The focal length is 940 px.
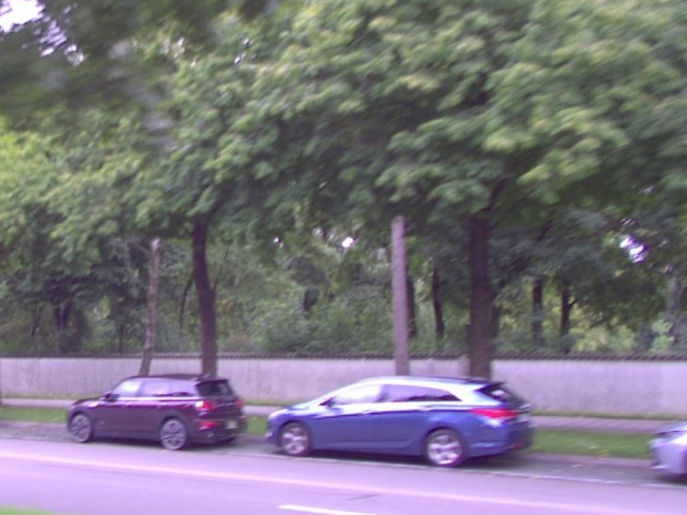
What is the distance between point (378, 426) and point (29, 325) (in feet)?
118

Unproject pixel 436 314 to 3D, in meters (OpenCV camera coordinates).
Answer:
(5.32, 3.44, 60.38)

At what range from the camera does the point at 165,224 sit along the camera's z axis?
65.1ft

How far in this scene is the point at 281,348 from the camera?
3548cm

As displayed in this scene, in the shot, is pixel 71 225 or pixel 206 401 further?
pixel 71 225

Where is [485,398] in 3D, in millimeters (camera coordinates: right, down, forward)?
(2209, 2236, 16115)

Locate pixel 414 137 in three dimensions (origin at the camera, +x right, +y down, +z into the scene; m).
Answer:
(1.10, -1.96, 16.99)

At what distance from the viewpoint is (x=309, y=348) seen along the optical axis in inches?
1375

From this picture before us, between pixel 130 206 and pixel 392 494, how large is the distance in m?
10.8

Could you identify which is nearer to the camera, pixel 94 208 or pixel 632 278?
pixel 94 208

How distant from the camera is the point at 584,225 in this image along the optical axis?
31309 mm

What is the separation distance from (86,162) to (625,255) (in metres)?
21.4

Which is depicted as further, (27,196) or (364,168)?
(27,196)

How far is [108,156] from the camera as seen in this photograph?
21.3 meters

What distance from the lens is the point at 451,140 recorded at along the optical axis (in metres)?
16.6

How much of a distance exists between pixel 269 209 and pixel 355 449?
5035mm

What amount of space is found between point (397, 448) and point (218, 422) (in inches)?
150

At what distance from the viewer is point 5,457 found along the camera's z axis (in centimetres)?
1588

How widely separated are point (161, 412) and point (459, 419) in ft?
19.1

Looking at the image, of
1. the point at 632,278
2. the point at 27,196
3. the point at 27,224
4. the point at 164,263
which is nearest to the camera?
the point at 27,224

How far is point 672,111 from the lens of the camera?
1579cm

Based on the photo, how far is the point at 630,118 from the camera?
1655cm

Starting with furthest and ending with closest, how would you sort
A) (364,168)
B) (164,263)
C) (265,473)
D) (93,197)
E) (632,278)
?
1. (164,263)
2. (632,278)
3. (93,197)
4. (364,168)
5. (265,473)
